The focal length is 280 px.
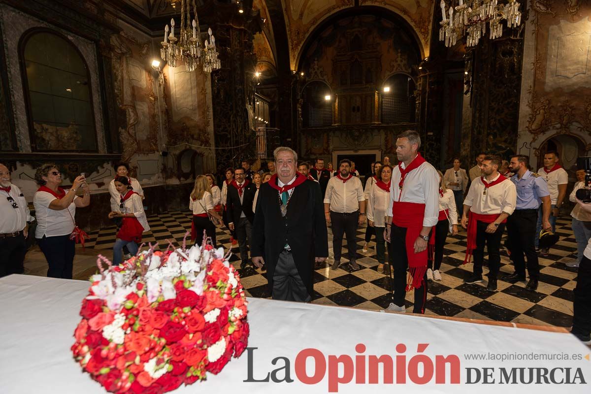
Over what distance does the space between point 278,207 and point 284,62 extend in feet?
57.4

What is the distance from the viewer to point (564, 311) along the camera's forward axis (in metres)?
3.51

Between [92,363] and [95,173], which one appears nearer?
[92,363]

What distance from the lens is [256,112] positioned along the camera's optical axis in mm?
17969

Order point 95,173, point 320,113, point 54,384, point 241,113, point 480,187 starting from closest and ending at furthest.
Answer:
point 54,384 → point 480,187 → point 95,173 → point 241,113 → point 320,113

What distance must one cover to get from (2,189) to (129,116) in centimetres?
833

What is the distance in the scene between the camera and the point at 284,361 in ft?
4.39

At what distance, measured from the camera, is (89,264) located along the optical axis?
5.24 meters

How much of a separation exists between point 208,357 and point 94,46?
11.7m

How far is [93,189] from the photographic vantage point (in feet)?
29.8

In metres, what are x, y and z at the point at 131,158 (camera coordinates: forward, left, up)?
(10.77, 6.37, 1.48)

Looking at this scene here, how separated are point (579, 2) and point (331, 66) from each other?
12.6m

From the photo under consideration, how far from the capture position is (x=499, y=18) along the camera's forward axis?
20.3ft

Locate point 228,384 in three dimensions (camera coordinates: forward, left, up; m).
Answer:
(1.20, 0.29, -0.82)

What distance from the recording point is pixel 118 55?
33.1 feet

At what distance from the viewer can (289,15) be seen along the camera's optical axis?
1683cm

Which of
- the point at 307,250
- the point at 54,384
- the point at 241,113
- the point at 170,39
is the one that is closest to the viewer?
the point at 54,384

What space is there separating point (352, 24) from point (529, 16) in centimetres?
1121

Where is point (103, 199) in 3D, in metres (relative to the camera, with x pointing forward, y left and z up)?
(9.27, 6.44, -0.07)

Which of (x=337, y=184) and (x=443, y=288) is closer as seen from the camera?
(x=443, y=288)

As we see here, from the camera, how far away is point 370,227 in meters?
6.00

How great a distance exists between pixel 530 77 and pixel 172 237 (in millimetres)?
12486

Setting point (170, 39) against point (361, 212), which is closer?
point (361, 212)
